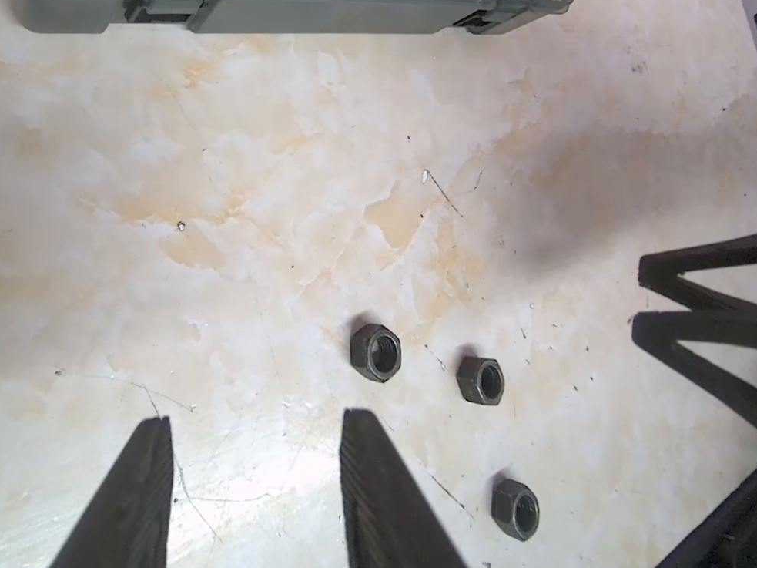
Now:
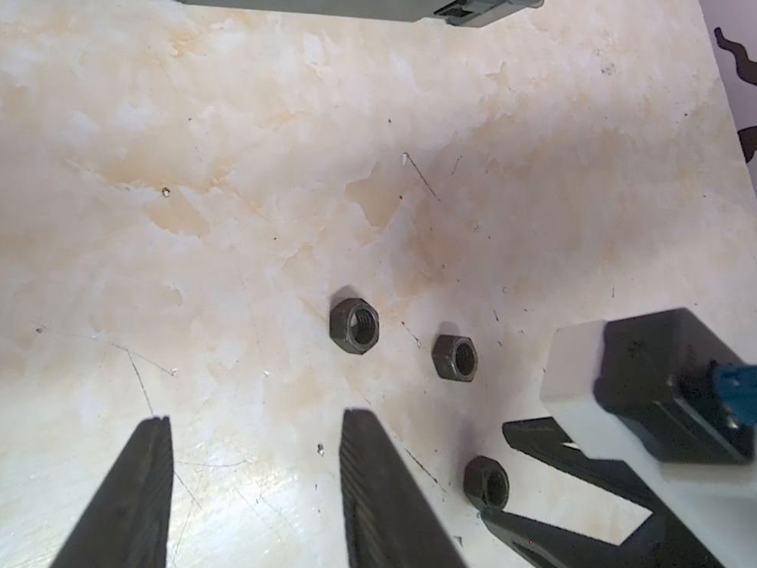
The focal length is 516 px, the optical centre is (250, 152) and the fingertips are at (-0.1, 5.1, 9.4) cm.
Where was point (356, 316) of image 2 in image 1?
[377, 343]
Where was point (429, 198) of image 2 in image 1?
[451, 215]
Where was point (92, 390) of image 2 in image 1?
[111, 430]
